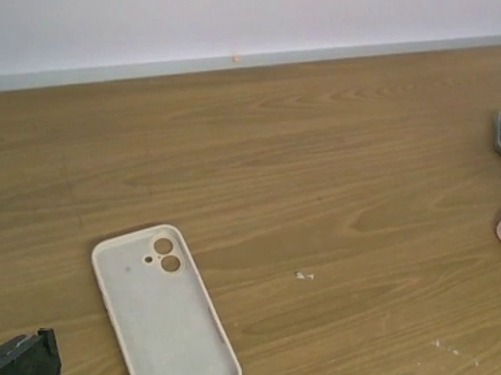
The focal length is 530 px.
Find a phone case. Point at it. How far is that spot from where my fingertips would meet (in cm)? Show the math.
Where the fingertips would meet: at (300, 363), depth ≈ 9.5 cm
Phone case: at (177, 351), depth ≈ 40.2 cm
Forward = object depth - fingertip depth = 40.2 - 9.5 = 30.7 cm
Right of the fingertips ≈ -9.1 cm
Down from the fingertips ≈ 10.1 cm
Distance = sqrt(forward^2 + right^2 + down^2) = sqrt(30.7^2 + (-9.1)^2 + 10.1^2) = 33.6 cm
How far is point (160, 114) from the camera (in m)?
0.54
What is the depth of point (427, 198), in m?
0.58
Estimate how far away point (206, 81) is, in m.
0.58
